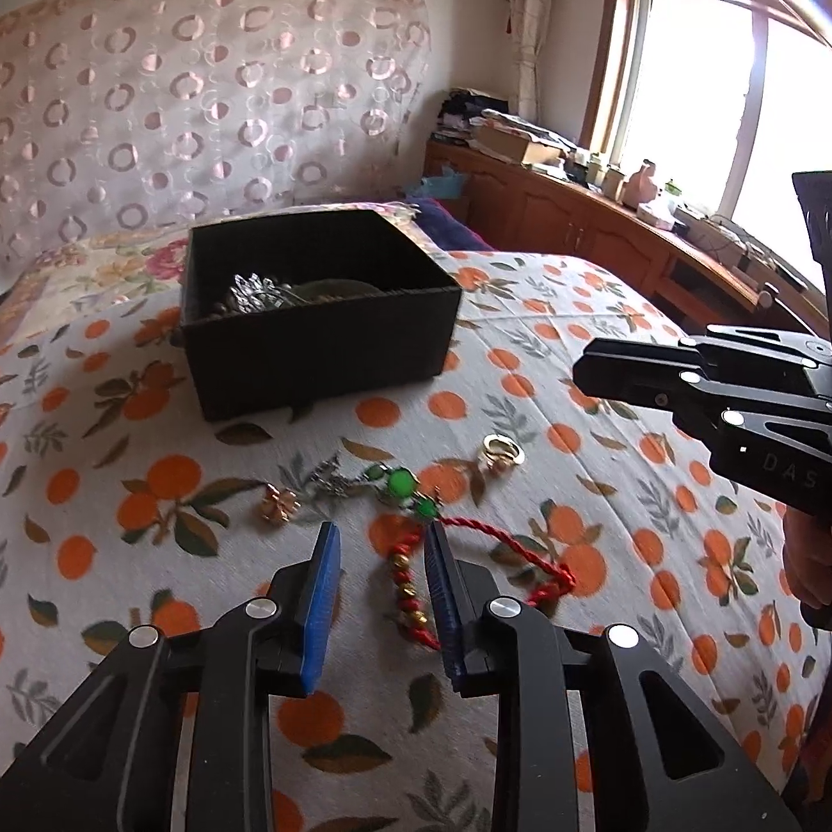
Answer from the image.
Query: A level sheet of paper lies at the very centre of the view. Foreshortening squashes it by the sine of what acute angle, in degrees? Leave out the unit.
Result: 45
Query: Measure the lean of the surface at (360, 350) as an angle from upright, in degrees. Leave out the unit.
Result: 2
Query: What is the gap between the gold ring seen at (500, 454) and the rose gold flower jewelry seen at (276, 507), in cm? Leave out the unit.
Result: 8.6
